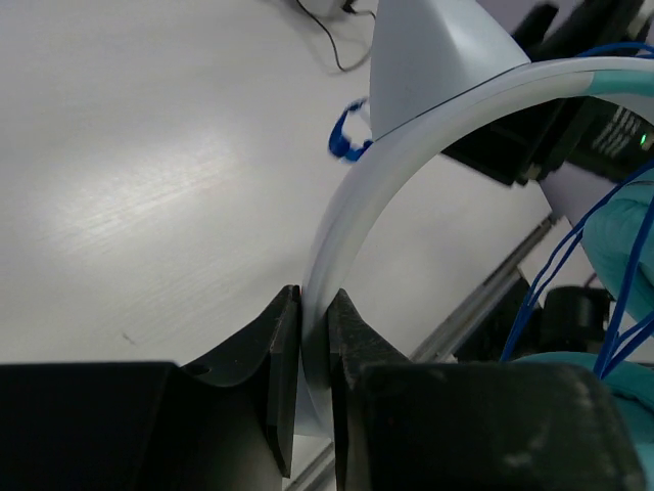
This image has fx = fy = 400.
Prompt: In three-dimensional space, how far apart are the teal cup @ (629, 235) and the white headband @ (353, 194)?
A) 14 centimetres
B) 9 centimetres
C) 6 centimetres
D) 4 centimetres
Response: B) 9 centimetres

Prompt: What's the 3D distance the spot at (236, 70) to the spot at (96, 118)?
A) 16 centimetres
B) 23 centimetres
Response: A) 16 centimetres

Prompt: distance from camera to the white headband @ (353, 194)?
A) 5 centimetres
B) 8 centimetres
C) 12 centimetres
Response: C) 12 centimetres

